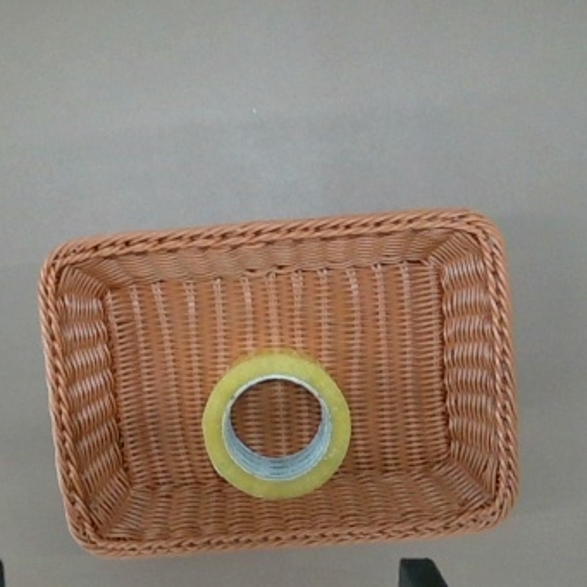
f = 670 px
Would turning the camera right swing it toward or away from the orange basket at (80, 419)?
away from
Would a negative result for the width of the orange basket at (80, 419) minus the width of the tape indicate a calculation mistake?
yes
